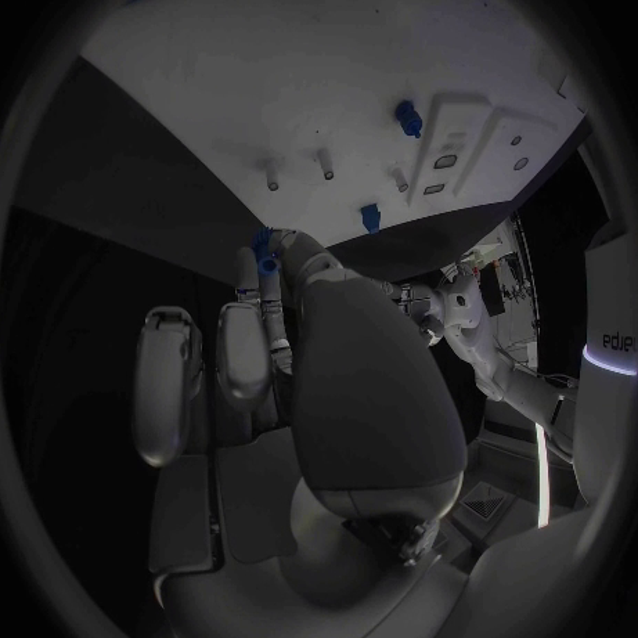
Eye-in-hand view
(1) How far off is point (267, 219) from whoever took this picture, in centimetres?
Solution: Around 17.5 centimetres.
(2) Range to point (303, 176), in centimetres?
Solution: Around 13.5 centimetres.
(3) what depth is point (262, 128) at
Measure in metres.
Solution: Around 0.087 metres.
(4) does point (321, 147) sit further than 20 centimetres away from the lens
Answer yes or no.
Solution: No.
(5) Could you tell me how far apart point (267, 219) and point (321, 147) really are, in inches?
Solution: Around 3.3 inches.
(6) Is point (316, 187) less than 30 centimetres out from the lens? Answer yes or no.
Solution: Yes.
